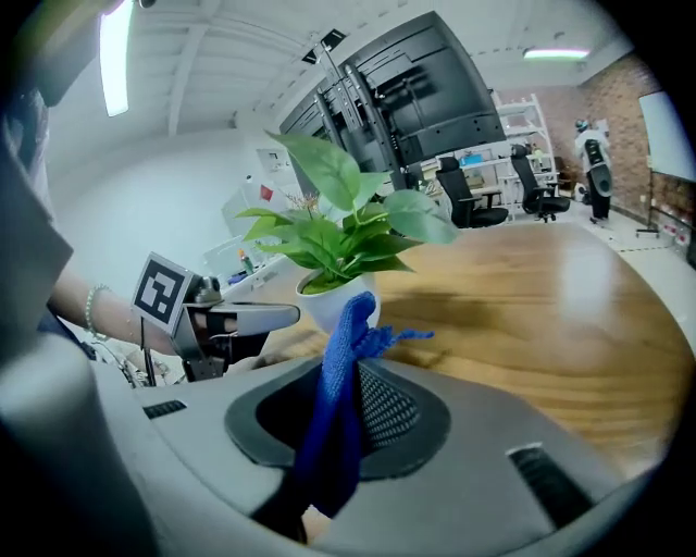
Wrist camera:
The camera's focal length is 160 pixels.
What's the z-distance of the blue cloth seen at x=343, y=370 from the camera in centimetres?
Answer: Looks like 9.1 cm.
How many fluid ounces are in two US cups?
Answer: 16 fluid ounces
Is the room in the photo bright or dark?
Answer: Bright
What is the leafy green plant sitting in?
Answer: The plant is in a white pot.
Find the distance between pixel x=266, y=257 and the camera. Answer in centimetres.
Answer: That's 112.5 cm.
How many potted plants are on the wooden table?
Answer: Just one
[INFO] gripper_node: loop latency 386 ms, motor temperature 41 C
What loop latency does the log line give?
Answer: The log line gives a loop latency of 386 ms.
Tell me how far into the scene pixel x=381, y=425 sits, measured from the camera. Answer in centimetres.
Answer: It's roughly 6.6 cm from the lens.
